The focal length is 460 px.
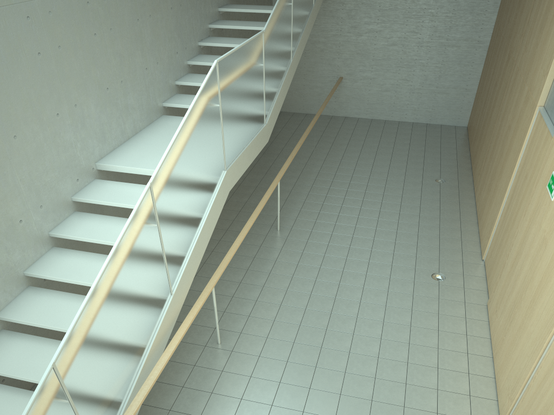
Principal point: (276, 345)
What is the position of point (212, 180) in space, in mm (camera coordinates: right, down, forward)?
(-641, -1635, 4556)

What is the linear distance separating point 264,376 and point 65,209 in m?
2.73

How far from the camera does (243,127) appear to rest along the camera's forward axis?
5159mm

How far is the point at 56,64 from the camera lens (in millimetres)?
4360

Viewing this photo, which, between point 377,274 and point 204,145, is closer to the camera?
point 204,145

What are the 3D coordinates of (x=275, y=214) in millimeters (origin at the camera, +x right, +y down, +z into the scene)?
(-31, -2164, 7604)

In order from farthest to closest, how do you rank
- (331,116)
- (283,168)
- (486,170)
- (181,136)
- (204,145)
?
(331,116) → (486,170) → (283,168) → (204,145) → (181,136)

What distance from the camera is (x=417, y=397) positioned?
4.72m

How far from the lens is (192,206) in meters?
4.21

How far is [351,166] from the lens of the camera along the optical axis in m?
9.04

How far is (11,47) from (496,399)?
5.48 m

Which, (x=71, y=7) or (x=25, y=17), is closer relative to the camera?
(x=25, y=17)

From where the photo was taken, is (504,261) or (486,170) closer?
(504,261)

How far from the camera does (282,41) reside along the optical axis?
19.8 feet

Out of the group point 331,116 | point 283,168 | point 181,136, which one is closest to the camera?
point 181,136

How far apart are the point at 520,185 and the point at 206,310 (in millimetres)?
4022

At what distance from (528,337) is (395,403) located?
1358mm

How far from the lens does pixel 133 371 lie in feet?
12.0

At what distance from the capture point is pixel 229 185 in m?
5.01

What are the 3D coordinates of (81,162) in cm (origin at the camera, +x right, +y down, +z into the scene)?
(-211, -196, 495)

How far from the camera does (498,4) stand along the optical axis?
361 inches

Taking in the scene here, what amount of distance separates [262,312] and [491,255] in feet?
10.5

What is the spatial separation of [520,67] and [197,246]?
17.7ft
